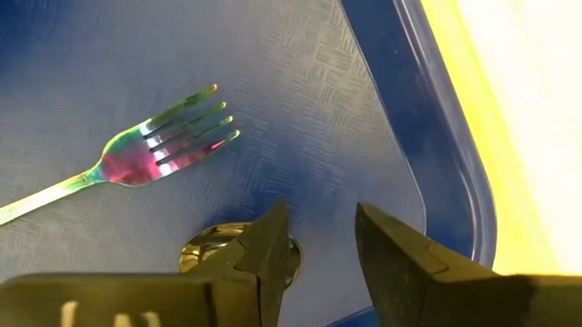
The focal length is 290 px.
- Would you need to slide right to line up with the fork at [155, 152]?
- no
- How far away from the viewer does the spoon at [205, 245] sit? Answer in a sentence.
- The spoon at [205, 245] has a depth from the camera of 5.3in.
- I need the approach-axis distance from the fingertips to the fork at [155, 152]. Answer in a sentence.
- The fingertips would draw level with the fork at [155, 152] after a forward move of 1.3in.
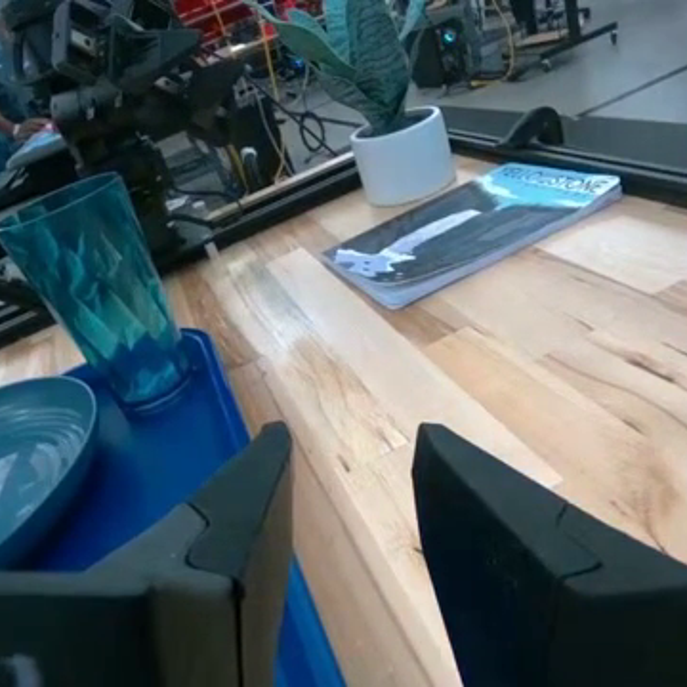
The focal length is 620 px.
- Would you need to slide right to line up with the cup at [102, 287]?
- no
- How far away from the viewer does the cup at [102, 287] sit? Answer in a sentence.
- The cup at [102, 287] has a depth from the camera of 15.5in.
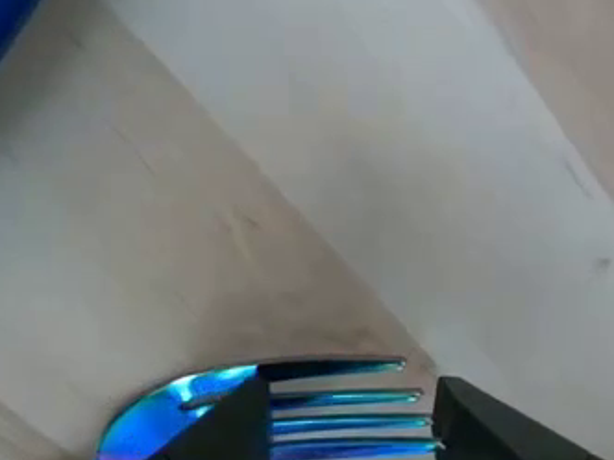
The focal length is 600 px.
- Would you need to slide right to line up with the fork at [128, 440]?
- no
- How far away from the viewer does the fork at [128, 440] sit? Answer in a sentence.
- The fork at [128, 440] has a depth from the camera of 4.7in.
